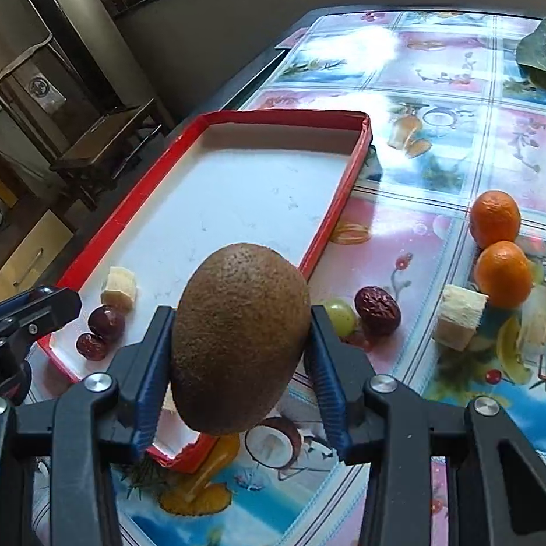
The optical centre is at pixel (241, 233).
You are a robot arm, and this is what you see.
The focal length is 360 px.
Q1. Taking the camera as the origin, where is the brown kiwi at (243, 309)? Express it as x, y, z in mm along x right, y up, z backward.
A1. (1, -20, -86)

Q2. Measured from the camera, what are the coordinates of the green grape along x right, y up, z backward? Please use mm.
A2. (54, -47, -182)

